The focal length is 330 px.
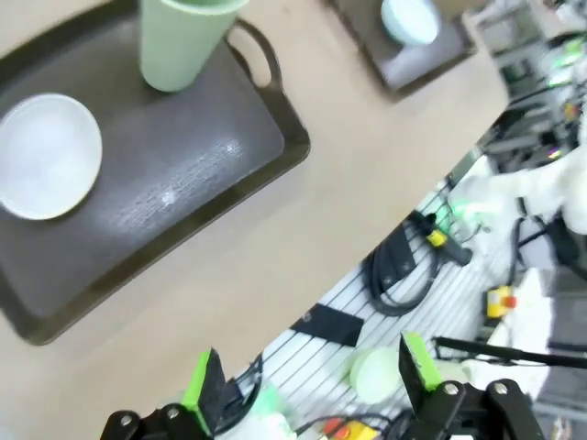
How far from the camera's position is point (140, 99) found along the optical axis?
12.46 inches

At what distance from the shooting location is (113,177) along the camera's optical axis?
0.301m

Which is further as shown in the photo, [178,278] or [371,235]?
[371,235]

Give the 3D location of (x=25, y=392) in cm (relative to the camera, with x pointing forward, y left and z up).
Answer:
(23.4, 27.3, -17.2)

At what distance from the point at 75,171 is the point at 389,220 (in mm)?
462

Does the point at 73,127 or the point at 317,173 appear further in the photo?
the point at 317,173

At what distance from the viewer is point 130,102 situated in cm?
31.0

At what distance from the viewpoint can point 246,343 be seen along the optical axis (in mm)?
387

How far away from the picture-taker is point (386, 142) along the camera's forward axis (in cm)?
54.6

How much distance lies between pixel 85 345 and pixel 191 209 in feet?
0.610

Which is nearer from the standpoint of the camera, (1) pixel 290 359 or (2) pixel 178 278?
(2) pixel 178 278

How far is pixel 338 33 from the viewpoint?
1.586 feet

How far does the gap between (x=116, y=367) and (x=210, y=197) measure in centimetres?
21.4

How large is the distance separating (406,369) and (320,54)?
1.548 ft

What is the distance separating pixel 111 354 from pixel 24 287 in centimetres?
11.5

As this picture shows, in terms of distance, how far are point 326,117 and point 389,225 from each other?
206 mm

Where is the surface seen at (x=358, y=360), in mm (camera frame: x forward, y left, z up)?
(645, -146, -278)

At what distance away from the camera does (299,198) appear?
1.436ft

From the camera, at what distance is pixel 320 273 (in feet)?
1.491

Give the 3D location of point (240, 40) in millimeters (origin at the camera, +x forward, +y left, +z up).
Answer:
(387, 62, 245)

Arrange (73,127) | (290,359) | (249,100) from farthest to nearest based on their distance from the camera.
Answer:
1. (290,359)
2. (249,100)
3. (73,127)

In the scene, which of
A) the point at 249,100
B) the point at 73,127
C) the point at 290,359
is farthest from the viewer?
the point at 290,359

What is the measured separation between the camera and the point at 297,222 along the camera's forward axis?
43.6 centimetres
